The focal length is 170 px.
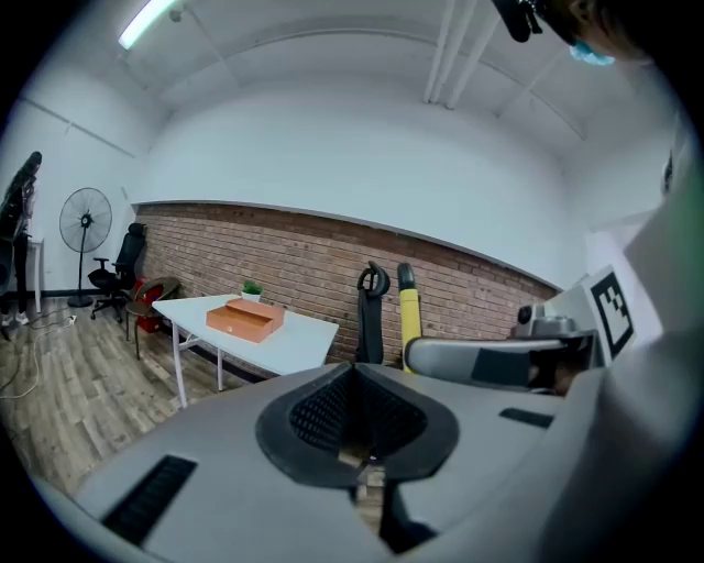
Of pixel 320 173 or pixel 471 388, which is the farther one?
pixel 320 173

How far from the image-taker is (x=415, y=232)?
1.03 metres

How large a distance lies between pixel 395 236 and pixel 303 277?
727 millimetres

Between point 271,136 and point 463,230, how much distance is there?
66.50 inches

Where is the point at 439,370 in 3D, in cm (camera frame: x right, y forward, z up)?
(5.8, 9.6, -6.0)

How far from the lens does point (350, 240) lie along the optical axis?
116.2 cm

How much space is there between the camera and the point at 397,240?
1151 mm

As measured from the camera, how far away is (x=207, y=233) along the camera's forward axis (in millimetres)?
1214

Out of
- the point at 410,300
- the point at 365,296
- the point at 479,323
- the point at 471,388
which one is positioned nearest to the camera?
the point at 471,388

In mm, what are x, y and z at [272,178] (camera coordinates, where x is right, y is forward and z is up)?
(-591, 1051, 755)

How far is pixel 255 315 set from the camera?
64.7cm

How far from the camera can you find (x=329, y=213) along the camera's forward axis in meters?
1.05

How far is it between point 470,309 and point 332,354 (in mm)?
1117

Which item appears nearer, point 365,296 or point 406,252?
point 365,296

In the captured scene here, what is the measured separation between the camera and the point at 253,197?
3.465 ft

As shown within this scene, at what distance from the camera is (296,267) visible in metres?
1.18

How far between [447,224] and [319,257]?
3.023 ft

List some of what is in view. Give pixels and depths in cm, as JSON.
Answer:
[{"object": "box", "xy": [244, 319], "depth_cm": 64.9}]
